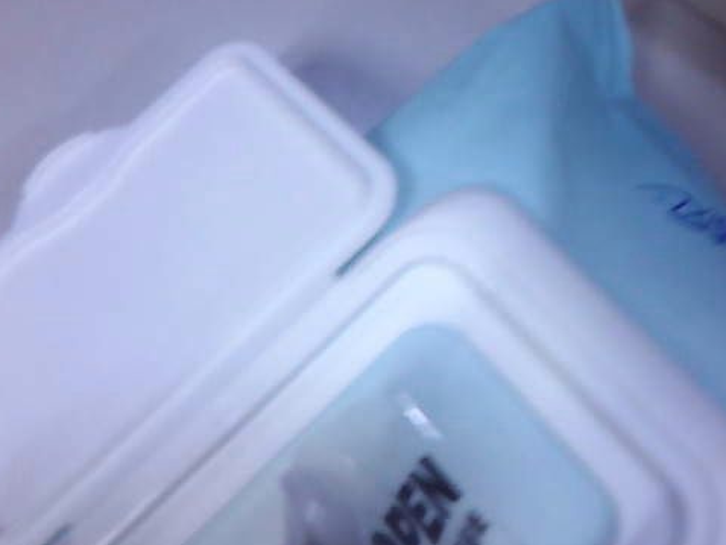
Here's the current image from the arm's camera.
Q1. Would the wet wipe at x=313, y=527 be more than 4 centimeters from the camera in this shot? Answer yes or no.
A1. yes

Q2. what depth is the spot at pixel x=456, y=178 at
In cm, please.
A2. 12.6 centimeters

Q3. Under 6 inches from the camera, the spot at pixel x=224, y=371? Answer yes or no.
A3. yes

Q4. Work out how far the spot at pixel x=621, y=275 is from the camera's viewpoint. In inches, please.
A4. 5.0 inches

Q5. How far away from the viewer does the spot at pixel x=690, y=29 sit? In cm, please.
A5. 18.7 centimeters

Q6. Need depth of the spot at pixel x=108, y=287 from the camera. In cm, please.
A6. 13.8 centimeters

